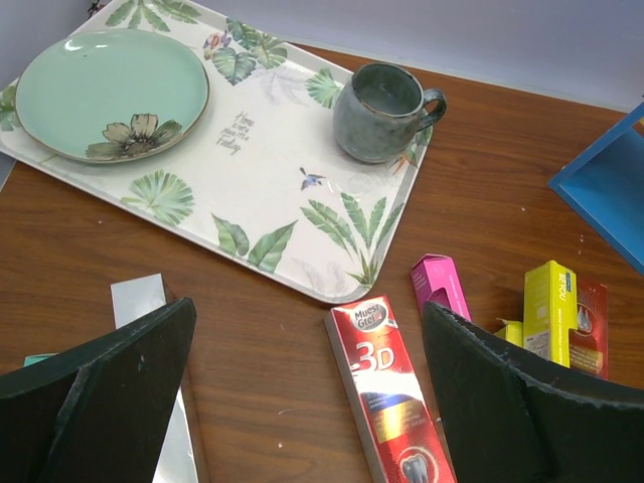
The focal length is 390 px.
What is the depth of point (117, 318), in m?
0.304
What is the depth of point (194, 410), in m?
0.330
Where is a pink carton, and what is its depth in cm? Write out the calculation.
Pixel: (435, 279)
Opposite edges: (416, 296), (459, 283)
Apparent size = √((459 - 416)² + (296 - 283)²) = 45 px
Real size ≈ 4.6 cm
Depth = focal length · real size / apparent size = 390 · 4.6 / 45 = 39.9 cm
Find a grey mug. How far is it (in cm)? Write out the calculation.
Pixel: (383, 128)
Opposite edges: (359, 159), (409, 73)
Apparent size = √((409 - 359)² + (159 - 73)²) = 99 px
Real size ≈ 10.7 cm
Depth = focal length · real size / apparent size = 390 · 10.7 / 99 = 42.2 cm
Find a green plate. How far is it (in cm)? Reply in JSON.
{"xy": [113, 96], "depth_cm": 44.1}
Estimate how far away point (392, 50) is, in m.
0.580
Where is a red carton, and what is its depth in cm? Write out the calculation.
Pixel: (400, 443)
Opposite edges: (352, 410), (419, 386)
Apparent size = √((419 - 352)² + (410 - 386)²) = 71 px
Real size ≈ 6.2 cm
Depth = focal length · real size / apparent size = 390 · 6.2 / 71 = 34.1 cm
